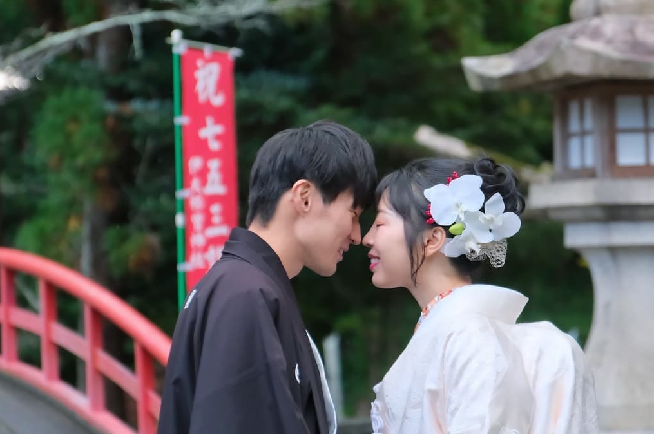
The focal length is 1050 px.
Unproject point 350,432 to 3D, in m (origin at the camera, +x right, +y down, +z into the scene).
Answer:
(0.14, 1.27, 6.20)

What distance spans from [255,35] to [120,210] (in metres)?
2.11

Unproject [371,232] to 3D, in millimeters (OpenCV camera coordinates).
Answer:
(100, 34, 2359)

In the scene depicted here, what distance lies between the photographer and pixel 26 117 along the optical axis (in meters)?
12.3

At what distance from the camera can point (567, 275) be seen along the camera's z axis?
1224 centimetres

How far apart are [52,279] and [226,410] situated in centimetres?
353

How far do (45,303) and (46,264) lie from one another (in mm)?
200

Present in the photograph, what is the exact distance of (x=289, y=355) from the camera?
6.52 ft

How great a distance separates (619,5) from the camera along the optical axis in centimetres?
621

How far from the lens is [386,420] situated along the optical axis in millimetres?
2261

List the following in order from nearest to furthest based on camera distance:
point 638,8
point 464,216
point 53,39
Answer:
1. point 464,216
2. point 638,8
3. point 53,39

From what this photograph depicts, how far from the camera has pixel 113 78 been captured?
9631 millimetres

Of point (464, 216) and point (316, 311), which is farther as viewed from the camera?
point (316, 311)

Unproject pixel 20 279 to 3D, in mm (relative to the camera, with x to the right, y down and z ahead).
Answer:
(-3305, 671, 11477)

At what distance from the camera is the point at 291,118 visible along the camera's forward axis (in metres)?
9.34

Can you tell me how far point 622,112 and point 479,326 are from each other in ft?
14.3

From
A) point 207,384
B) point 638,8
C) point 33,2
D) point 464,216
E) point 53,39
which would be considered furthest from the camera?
point 33,2

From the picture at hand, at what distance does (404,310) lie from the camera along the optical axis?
12.1 m

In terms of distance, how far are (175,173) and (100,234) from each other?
89 centimetres

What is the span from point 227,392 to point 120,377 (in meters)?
3.04

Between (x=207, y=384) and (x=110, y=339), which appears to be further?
(x=110, y=339)

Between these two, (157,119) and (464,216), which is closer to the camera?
(464,216)

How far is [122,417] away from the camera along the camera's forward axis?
11147 mm
